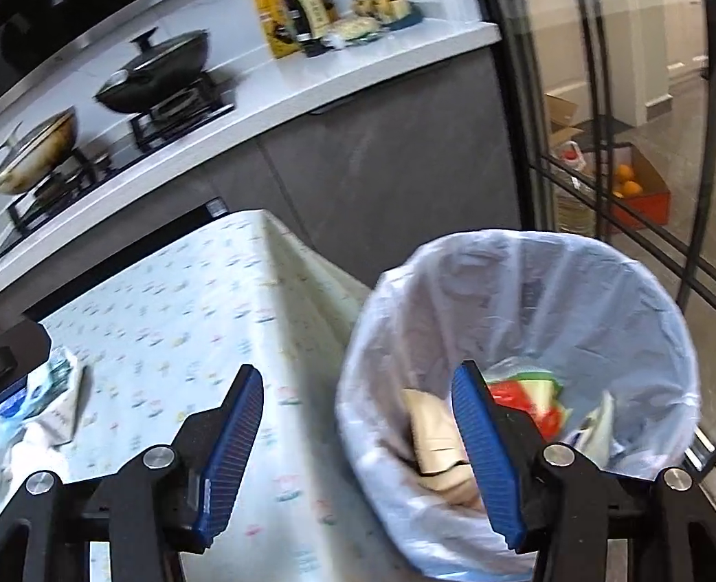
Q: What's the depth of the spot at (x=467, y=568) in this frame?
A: about 26.0 cm
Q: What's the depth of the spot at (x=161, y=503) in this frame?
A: about 6.6 cm
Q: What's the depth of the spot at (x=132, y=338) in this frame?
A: about 43.9 cm
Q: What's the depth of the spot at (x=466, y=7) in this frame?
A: about 73.7 cm
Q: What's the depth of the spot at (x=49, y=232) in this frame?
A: about 70.5 cm
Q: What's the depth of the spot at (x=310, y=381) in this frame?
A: about 35.1 cm
